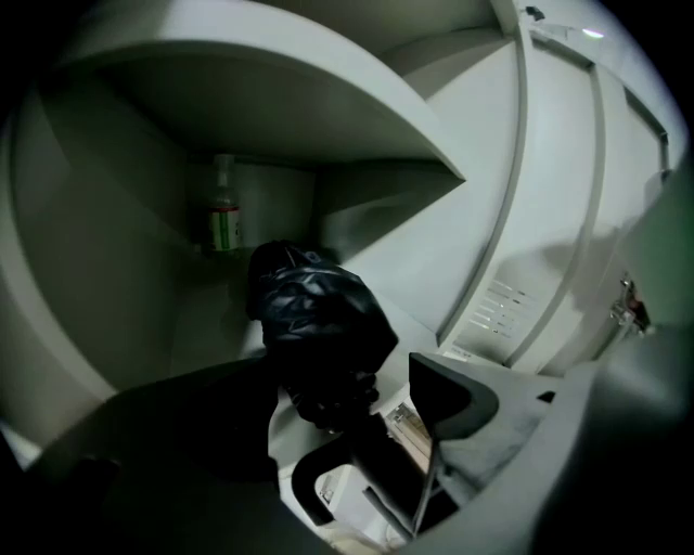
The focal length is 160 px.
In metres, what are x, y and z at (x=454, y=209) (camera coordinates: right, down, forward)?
(0.125, -0.079, 0.164)

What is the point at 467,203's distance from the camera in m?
0.150

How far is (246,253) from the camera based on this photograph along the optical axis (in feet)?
1.042

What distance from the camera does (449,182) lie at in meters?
0.162

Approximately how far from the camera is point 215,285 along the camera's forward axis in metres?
0.199

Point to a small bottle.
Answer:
(225,216)

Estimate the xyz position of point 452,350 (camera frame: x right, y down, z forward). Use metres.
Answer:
(0.133, 0.093, 0.176)

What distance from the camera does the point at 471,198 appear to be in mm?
146

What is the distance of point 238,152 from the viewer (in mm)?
228

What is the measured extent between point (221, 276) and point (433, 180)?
1.092 ft

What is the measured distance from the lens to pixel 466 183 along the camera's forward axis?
146 millimetres

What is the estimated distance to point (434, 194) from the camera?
0.592ft

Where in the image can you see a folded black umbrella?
(316, 320)
